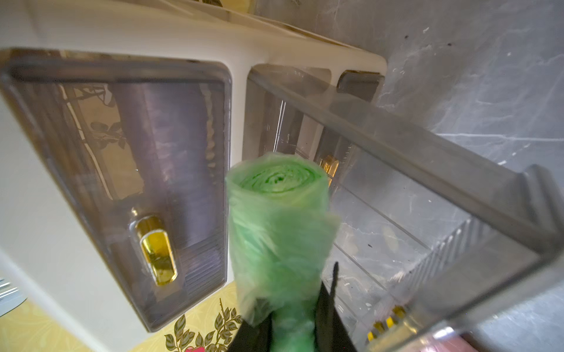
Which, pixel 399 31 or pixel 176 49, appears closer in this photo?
pixel 176 49

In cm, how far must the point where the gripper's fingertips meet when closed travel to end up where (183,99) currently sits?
9.8

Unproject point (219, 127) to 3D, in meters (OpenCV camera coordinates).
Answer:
(-0.038, -0.026, 0.111)

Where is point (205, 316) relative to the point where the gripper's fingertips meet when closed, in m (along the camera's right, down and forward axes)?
(-0.276, 0.383, 0.565)

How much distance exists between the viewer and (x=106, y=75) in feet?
0.246

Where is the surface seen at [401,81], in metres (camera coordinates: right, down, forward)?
(0.105, -0.083, 0.184)

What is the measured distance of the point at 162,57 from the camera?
0.077 m

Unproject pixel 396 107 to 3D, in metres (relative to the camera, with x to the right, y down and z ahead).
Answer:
(0.105, -0.063, 0.193)

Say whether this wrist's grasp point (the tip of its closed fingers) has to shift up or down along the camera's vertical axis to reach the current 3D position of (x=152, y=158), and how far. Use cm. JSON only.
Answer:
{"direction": "up", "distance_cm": 6.0}

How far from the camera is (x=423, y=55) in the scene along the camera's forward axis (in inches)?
6.61

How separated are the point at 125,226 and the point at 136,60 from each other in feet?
0.266

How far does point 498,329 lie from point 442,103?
0.649ft

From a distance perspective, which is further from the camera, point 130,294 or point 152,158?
point 130,294

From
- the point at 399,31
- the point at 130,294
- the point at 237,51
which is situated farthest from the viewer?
the point at 399,31

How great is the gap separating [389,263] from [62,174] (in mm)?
290

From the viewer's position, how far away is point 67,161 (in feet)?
0.266

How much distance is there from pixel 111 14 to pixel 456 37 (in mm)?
211

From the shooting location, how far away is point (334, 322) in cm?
6.5

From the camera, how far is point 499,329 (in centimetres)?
17.8

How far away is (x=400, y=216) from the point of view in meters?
0.218

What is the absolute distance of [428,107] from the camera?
175mm

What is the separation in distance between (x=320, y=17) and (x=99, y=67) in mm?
230

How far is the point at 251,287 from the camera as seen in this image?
0.073 meters

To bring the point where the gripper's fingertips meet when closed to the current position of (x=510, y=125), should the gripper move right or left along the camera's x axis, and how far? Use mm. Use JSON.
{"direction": "right", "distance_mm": 159}

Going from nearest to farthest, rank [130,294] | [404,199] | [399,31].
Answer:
[130,294] → [399,31] → [404,199]

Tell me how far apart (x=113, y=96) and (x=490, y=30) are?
0.747ft

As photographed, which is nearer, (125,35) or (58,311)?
(125,35)
